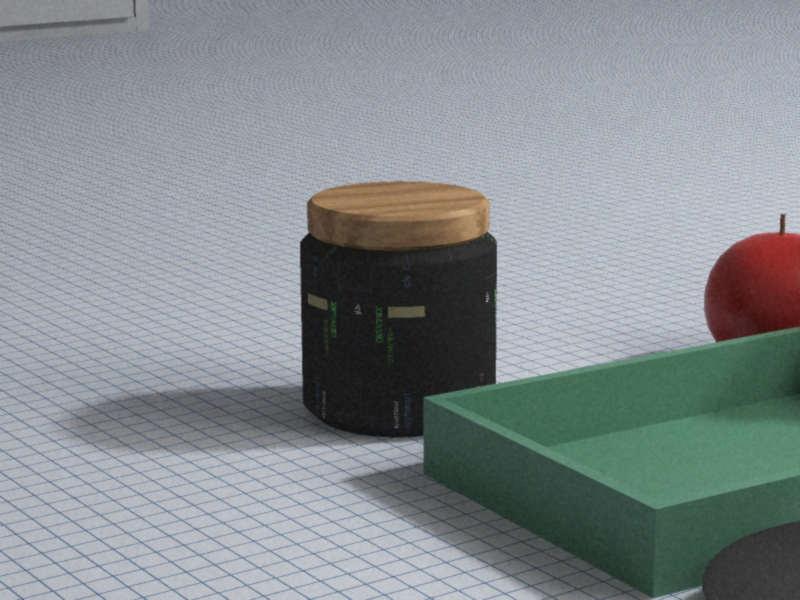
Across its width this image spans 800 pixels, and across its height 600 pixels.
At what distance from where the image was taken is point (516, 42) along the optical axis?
217.6 cm

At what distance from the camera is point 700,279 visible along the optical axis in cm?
110.9

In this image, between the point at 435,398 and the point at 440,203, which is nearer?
the point at 435,398

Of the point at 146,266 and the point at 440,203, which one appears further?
the point at 146,266

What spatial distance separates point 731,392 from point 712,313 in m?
0.064

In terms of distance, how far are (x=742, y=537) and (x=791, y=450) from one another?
13.4 centimetres

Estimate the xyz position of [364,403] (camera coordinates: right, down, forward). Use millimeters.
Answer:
(-15, 44, 831)

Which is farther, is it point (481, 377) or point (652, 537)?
point (481, 377)

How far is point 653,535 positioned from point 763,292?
260 millimetres

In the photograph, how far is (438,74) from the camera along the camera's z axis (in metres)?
1.929

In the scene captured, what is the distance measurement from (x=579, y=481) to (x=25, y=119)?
1072 millimetres

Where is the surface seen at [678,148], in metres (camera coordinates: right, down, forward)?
(0.218, -0.119, 1.520)

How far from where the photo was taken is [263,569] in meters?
0.696

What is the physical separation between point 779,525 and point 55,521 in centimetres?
27.2

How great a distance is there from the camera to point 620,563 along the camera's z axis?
2.241 feet

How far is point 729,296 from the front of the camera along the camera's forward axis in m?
0.907

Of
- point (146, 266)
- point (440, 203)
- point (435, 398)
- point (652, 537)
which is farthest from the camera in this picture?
point (146, 266)

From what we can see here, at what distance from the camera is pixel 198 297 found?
1.075m

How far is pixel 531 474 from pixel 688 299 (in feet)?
1.194

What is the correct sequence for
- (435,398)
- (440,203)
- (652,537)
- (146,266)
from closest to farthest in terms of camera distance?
(652,537)
(435,398)
(440,203)
(146,266)

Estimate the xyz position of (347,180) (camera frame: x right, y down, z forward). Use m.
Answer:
(-0.038, -0.086, 1.400)

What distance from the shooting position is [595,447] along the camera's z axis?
32.10 inches

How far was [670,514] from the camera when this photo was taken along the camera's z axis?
665 mm
